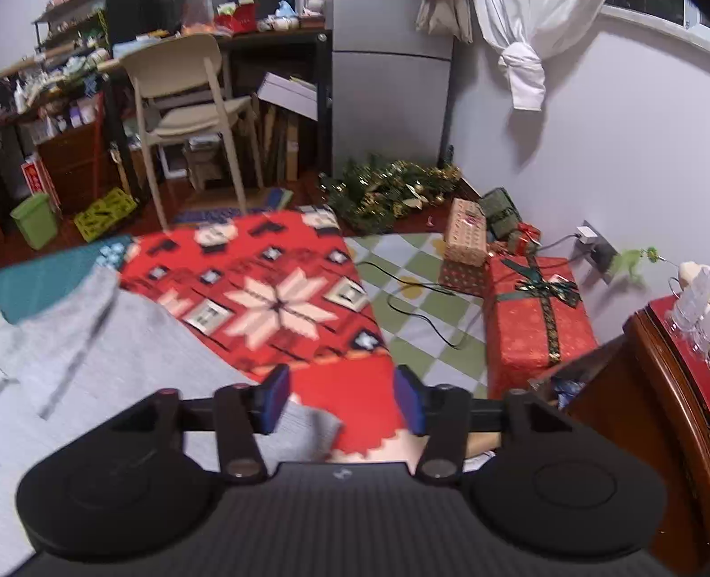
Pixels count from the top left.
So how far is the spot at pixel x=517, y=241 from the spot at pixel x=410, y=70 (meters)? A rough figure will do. about 0.82 meters
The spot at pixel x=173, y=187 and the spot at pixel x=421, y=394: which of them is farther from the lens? the spot at pixel x=173, y=187
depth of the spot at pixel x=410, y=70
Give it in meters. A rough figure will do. about 1.15 meters
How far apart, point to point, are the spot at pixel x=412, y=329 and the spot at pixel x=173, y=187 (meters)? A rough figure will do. about 1.42 meters
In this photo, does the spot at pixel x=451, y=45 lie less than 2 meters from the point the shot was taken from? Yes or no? yes
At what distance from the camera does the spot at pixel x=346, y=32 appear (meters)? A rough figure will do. about 1.00 meters
